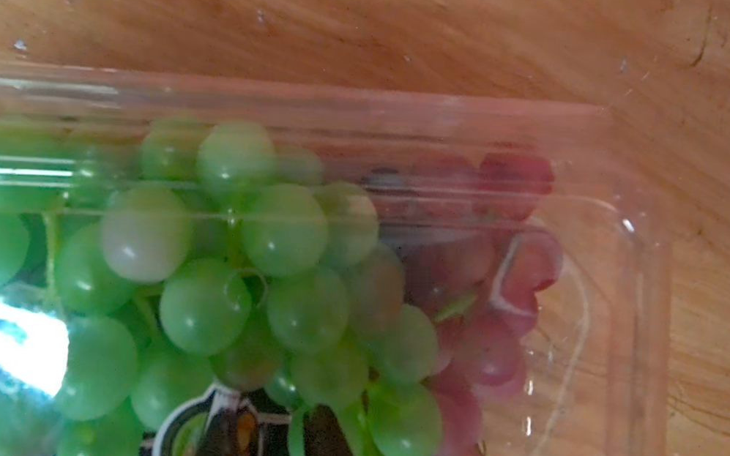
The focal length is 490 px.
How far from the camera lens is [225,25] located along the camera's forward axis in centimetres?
16.6

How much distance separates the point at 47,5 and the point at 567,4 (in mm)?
200

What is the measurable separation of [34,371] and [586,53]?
0.218 m

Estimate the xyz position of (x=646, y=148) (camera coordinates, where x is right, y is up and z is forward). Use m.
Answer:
(0.114, 0.033, 0.227)

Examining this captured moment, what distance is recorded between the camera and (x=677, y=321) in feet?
0.792

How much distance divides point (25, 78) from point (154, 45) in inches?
1.78

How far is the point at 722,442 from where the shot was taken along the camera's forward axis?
0.838 feet

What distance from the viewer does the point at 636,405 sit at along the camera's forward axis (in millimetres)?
237

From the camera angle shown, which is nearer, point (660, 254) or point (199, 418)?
point (199, 418)

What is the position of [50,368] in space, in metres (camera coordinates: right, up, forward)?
(-0.064, -0.027, 0.094)

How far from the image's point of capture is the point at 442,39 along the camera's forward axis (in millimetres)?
193

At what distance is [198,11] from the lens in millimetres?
162

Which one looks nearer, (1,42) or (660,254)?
(1,42)

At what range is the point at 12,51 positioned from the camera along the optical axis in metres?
0.145

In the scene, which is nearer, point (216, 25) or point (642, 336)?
point (216, 25)

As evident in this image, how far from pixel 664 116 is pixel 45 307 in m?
0.239

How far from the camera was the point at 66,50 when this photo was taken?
15.0 centimetres

